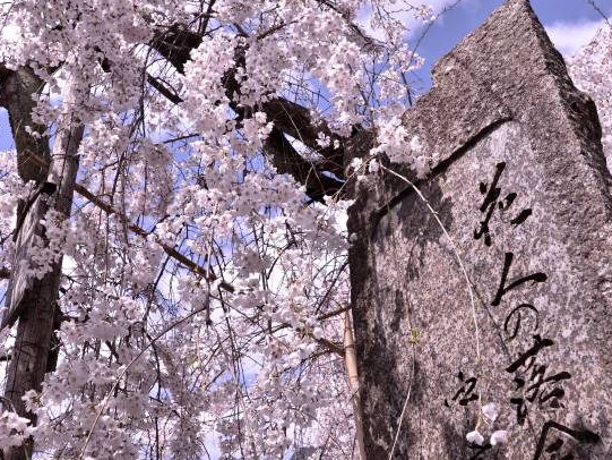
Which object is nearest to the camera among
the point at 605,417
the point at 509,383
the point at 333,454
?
the point at 605,417

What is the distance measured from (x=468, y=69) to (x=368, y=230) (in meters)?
0.72

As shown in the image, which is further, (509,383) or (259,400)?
(259,400)

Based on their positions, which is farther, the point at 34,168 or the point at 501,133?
the point at 34,168

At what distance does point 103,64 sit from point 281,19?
95 cm

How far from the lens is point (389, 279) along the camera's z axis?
240 centimetres

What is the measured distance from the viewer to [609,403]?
5.06ft

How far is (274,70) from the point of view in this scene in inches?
121

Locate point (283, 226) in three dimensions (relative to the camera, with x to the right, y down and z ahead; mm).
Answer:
(-84, -15, 2463)

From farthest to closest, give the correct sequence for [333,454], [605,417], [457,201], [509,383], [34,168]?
[333,454] → [34,168] → [457,201] → [509,383] → [605,417]

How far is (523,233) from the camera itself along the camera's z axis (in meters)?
1.90

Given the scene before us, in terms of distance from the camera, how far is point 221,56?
270 cm

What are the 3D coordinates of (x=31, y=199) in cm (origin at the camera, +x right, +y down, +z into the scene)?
(-131, -14, 314)

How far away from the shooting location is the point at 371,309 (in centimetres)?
246

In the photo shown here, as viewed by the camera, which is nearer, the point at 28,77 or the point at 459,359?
the point at 459,359

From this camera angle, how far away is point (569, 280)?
67.4 inches

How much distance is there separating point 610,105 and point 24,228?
4.82m

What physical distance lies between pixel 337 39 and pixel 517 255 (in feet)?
5.83

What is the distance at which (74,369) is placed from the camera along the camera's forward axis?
7.39 ft

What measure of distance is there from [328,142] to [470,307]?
1.47 metres

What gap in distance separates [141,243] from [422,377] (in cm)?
131

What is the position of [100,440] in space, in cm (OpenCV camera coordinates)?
(-70, 71, 224)

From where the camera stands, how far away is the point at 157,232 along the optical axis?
97.0 inches
